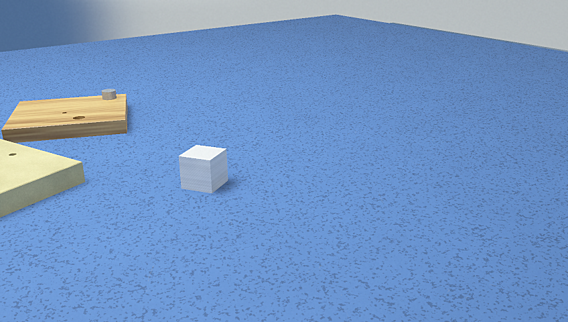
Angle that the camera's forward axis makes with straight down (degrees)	69°
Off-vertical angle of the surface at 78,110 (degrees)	90°
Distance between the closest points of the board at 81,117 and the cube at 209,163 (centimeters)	12 cm
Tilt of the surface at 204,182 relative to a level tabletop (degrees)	90°
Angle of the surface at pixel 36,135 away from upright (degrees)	0°
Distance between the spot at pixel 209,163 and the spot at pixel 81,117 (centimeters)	19 cm
